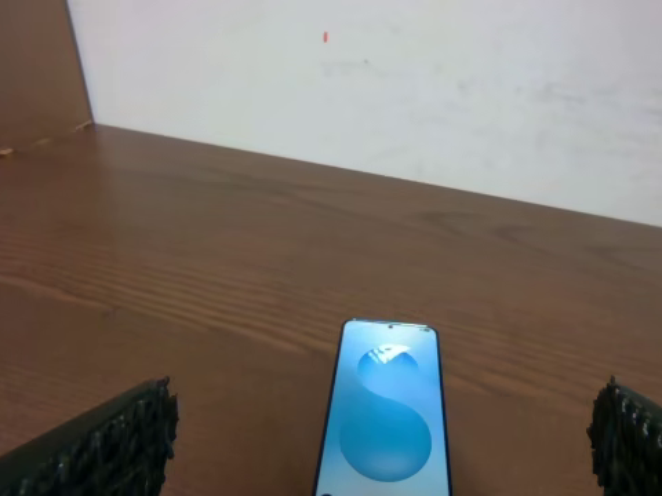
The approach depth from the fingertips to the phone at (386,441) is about 11.7 centimeters.
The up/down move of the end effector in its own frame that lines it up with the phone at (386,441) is 14.8 centimeters down.
